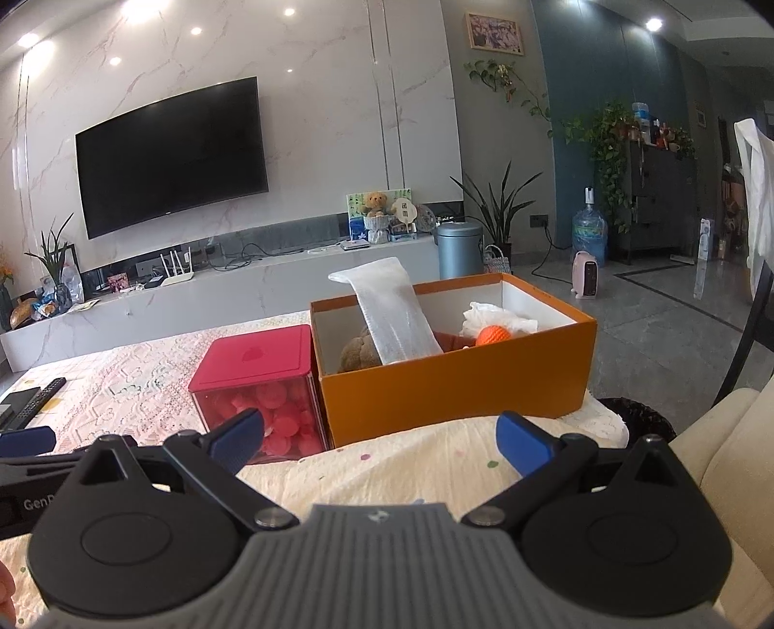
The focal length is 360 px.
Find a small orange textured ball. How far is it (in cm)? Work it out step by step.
Position in the image: (487, 330)
Edges: (477, 337), (508, 331)
Size in the image = √((508 - 477)² + (337 - 331)²) = 32 px
True size ≈ 3.3 cm
Depth = focal length × true size / size in the image = 360 × 3.3 / 32 = 37.1 cm
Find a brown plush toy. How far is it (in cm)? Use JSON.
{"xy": [358, 354], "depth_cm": 36.4}
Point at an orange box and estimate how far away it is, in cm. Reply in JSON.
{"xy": [536, 374], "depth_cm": 33.6}
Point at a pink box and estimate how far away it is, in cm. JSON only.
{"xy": [264, 370], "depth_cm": 30.7}
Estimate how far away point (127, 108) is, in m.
1.44
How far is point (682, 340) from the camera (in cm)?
121.3
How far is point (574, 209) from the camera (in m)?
2.33
